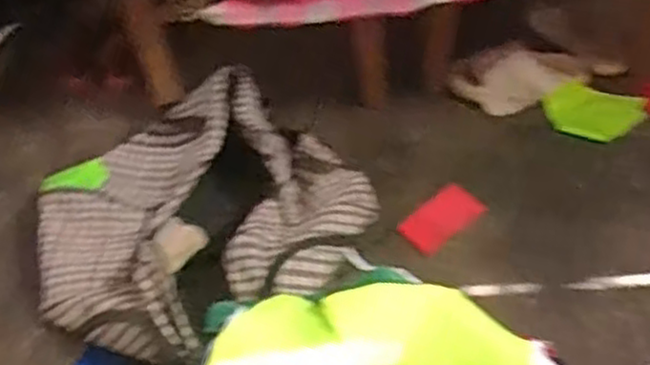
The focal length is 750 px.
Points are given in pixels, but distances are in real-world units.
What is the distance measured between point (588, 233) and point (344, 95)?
1.444 feet

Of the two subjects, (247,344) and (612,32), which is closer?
(247,344)

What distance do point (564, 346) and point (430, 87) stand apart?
1.538 ft

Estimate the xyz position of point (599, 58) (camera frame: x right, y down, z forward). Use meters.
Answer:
(0.454, -0.204, 1.252)

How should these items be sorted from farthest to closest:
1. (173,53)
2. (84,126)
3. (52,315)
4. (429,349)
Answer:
(84,126), (173,53), (52,315), (429,349)

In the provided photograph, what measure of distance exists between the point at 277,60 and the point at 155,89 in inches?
8.05

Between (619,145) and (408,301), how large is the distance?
0.73 meters

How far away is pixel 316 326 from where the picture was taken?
2.194 ft

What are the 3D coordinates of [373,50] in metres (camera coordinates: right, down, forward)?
(0.079, -0.215, 1.228)

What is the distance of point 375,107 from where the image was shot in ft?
4.10

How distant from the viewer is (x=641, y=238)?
43.88 inches

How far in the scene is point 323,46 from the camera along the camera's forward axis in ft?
4.00

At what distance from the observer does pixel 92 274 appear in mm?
1062

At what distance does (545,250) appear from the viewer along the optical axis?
1.11 m

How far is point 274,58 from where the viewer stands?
47.53 inches

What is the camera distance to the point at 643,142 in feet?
4.04

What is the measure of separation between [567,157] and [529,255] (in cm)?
21.7

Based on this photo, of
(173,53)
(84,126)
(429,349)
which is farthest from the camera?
(84,126)

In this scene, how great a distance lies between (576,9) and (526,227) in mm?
380

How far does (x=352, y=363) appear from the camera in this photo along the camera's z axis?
0.62m

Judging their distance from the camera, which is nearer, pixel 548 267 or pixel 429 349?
pixel 429 349

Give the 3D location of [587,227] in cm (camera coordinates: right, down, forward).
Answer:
(39.6, 6.8, 113.9)

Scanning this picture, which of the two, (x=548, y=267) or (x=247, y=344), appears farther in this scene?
(x=548, y=267)
